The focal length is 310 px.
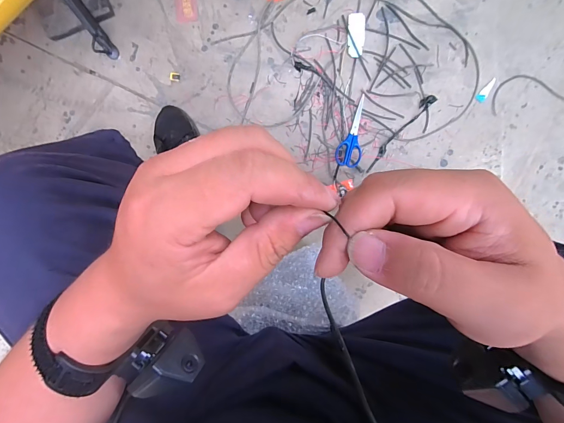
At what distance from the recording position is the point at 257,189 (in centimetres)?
11.3

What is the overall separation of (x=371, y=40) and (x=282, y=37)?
201mm

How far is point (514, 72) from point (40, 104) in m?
1.100

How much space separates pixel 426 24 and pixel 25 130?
963mm

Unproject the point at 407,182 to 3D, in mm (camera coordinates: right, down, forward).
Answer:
(49, -11, 123)

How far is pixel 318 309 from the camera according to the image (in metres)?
0.522

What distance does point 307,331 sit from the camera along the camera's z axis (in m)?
0.505

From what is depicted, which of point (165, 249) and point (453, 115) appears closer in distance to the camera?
point (165, 249)

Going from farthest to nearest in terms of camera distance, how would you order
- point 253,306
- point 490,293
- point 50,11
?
point 50,11 > point 253,306 > point 490,293

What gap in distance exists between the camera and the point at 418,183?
12.2cm

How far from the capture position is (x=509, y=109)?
0.724m

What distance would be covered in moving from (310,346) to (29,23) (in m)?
0.910

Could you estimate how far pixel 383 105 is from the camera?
72.5 cm

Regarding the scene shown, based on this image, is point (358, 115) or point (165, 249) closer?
point (165, 249)

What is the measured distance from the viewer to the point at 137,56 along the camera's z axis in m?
0.705

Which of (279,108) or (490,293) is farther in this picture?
(279,108)

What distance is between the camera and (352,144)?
72.2 cm

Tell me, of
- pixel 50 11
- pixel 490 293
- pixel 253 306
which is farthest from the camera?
pixel 50 11

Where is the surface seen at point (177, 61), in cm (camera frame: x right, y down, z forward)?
(-24.4, -34.9, 70.7)

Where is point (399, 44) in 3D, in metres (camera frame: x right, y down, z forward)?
(0.267, -0.379, 0.705)

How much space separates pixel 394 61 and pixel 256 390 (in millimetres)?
708

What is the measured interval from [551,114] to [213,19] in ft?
2.639

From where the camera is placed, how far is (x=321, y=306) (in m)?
0.525
